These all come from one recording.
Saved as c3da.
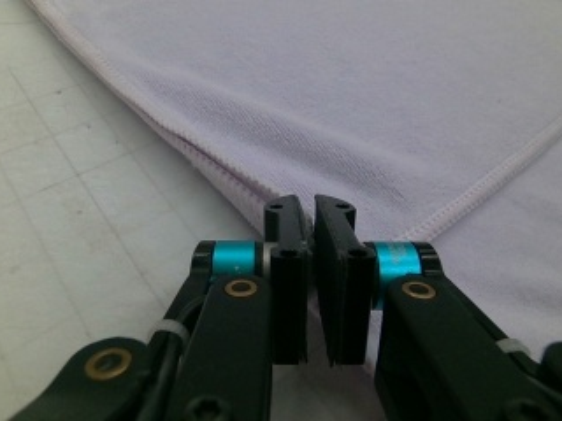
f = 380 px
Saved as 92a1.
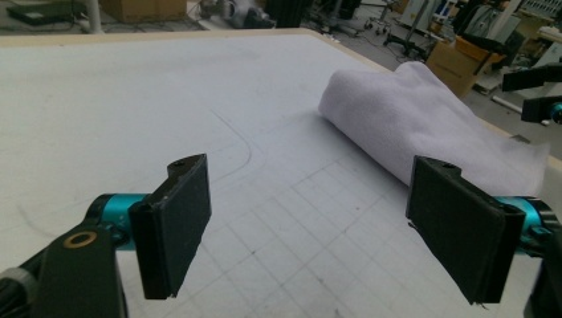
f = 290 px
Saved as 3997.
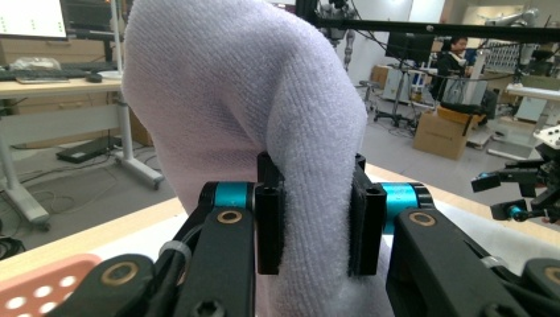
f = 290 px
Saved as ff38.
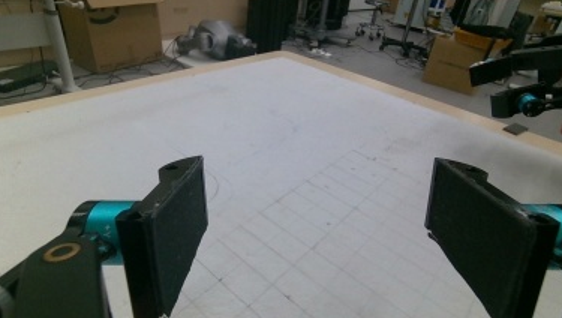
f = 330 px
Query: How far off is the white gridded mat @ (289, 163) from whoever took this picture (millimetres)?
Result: 299 mm
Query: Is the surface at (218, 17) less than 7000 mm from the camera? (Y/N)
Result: Y
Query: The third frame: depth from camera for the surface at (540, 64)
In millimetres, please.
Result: 3327 mm
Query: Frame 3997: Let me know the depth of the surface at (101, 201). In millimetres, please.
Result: 1504 mm
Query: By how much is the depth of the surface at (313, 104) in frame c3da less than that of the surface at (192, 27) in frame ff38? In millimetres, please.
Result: 2370 mm
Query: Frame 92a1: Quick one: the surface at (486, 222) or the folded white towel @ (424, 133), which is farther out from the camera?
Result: the folded white towel @ (424, 133)
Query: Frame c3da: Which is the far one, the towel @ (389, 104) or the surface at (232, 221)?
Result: the towel @ (389, 104)
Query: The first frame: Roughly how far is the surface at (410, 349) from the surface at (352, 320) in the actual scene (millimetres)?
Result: 18 mm
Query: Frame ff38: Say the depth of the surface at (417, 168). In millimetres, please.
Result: 314 mm
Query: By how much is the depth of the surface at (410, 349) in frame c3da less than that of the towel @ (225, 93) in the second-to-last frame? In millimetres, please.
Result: 29 mm
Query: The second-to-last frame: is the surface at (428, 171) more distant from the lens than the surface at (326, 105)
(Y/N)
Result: Y
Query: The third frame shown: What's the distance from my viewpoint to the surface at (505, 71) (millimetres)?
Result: 3544 mm
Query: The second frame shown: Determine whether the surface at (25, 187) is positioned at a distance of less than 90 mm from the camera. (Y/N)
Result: N
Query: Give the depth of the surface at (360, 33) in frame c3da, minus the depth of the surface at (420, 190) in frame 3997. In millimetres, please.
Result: 129 mm
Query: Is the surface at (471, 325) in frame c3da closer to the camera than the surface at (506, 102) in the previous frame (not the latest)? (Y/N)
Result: Y
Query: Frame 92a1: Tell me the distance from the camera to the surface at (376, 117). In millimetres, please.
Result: 240 mm
